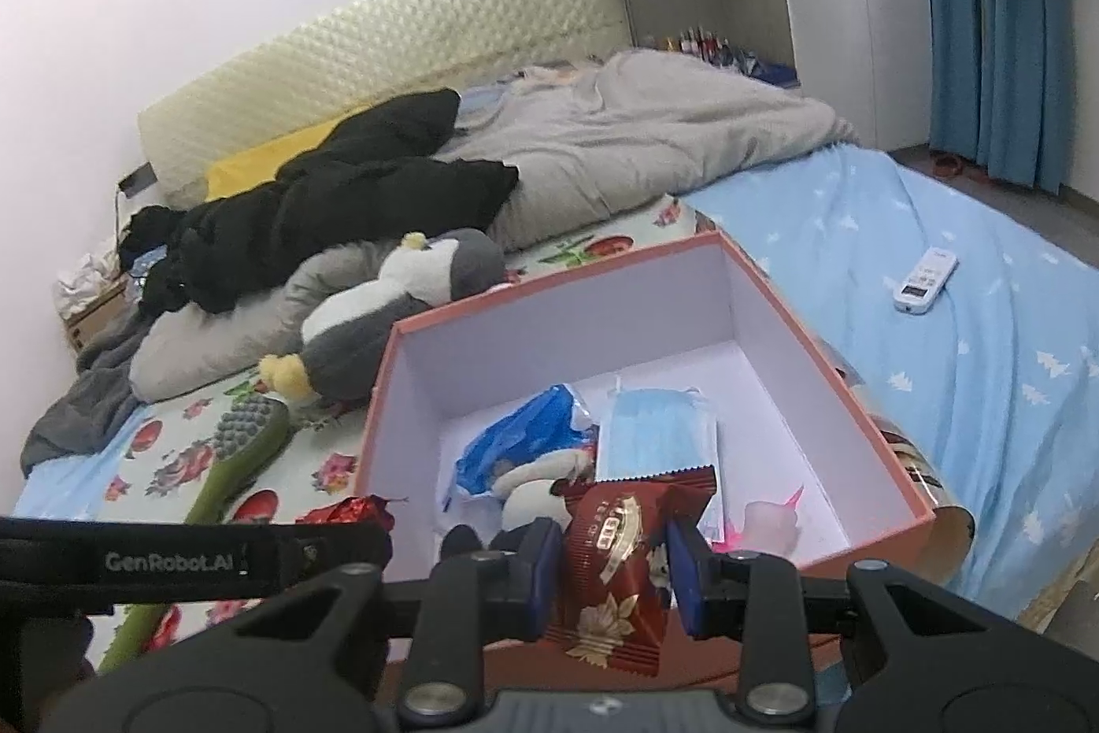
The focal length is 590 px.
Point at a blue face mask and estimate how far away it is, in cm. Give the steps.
Location: (663, 431)
Opposite edges: (596, 464), (718, 464)
Apparent size = 718 - 596 = 122 px
Physical size ≈ 9.2 cm
Distance from the camera = focal length * physical size / apparent size = 590 * 9.2 / 122 = 44.5 cm
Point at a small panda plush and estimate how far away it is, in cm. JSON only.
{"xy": [528, 491], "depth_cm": 38.6}
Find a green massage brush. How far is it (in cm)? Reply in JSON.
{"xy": [230, 455], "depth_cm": 55.3}
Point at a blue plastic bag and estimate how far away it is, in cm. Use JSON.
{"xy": [513, 440], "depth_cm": 45.5}
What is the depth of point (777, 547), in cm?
35.7
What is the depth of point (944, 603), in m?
0.078
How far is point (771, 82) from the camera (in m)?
1.750
